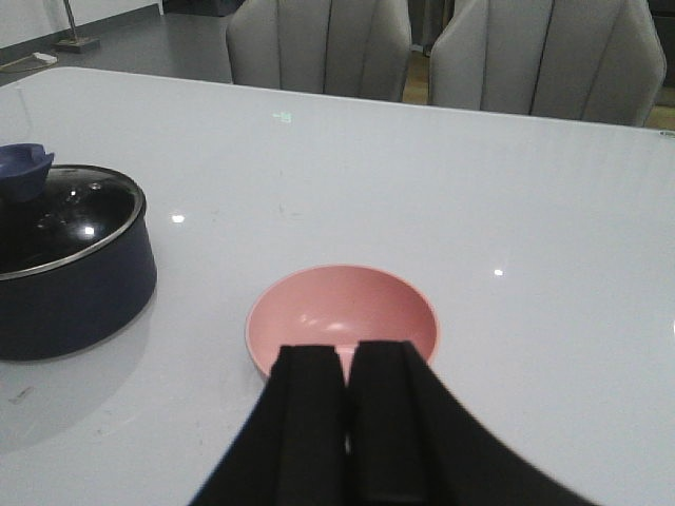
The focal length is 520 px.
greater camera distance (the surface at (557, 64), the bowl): surface at (557, 64)
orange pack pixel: Orange pack not found
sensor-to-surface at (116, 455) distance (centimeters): 34
